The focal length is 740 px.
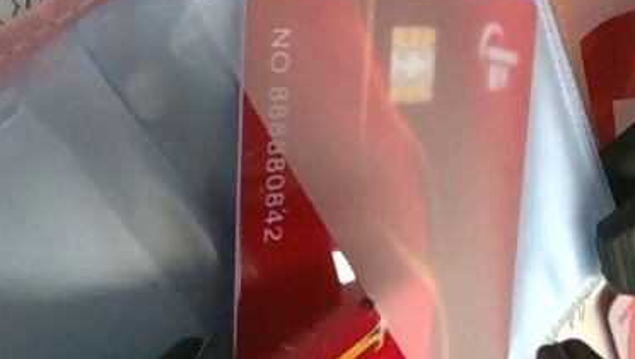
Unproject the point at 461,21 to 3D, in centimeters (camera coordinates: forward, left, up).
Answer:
(10.9, -2.2, 2.4)

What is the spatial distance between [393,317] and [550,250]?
3.9 cm

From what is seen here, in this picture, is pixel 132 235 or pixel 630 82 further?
pixel 630 82

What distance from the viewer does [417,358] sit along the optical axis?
0.386 ft

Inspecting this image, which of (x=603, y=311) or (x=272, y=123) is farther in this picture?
(x=603, y=311)

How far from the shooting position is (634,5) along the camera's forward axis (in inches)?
5.27

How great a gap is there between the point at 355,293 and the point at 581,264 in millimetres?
57

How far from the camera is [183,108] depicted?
9.1 centimetres

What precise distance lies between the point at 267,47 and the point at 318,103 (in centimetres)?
1.1

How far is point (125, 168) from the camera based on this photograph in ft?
0.300

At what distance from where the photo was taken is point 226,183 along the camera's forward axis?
3.78 inches

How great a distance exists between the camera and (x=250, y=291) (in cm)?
9.8

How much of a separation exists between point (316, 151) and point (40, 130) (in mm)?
34

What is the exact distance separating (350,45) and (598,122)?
8.8 cm

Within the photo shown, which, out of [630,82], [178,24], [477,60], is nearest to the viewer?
[178,24]

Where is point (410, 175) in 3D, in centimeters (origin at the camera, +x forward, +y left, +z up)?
(10.9, -1.4, 0.1)

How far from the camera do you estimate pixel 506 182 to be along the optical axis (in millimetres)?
121

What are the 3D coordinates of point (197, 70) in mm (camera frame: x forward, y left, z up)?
(90, 14, 13)

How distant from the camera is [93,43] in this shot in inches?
3.39

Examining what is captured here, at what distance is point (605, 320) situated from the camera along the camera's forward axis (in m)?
0.181

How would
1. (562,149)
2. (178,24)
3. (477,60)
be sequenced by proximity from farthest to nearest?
(562,149) > (477,60) > (178,24)

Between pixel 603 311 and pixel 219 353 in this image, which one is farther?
pixel 603 311

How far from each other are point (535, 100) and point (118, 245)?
0.236ft
